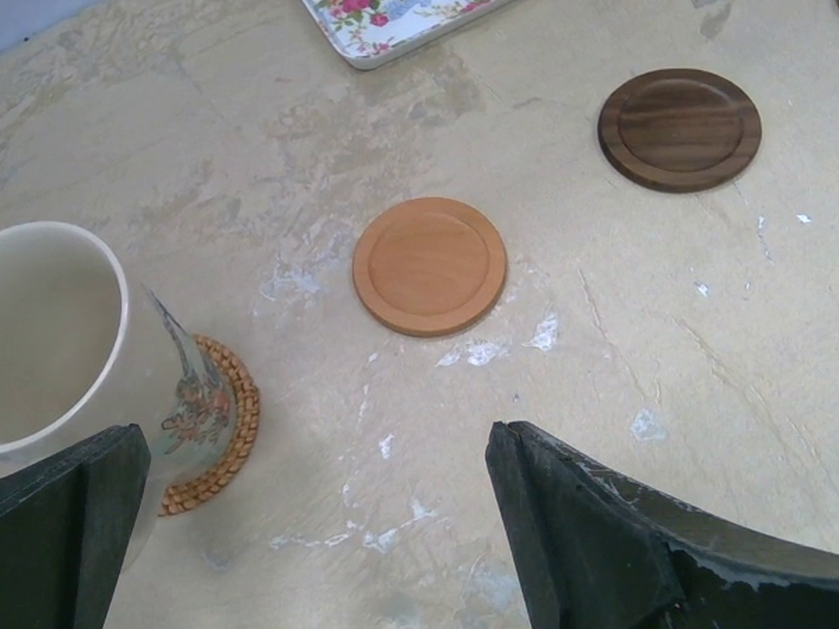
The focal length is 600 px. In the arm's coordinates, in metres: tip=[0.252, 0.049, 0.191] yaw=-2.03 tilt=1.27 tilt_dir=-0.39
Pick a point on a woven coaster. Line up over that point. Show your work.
Woven coaster: pixel (188, 494)
Going straight down, the gripper lands at: (409, 530)
Gap right in the picture ~ -0.120 m
Gap up in the picture ~ 0.021 m
Picture right, in the arm's axes = (cos(yaw), sin(yaw)) = (cos(-2.03), sin(-2.03)) = (-0.443, -0.896)
Picture up, in the arm's axes = (-sin(yaw), cos(yaw)) = (0.896, -0.443)
Move = gap right * picture right + gap up * picture up = -0.120 * (-0.443, -0.896) + 0.021 * (0.896, -0.443) = (0.072, 0.098) m
Goal = tip + move = (0.252, 0.049) + (0.072, 0.098) = (0.324, 0.147) m
Distance to move = sqrt(0.072**2 + 0.098**2) = 0.122 m
Lined up already (within 0.02 m)? 0.122 >= 0.02, so no
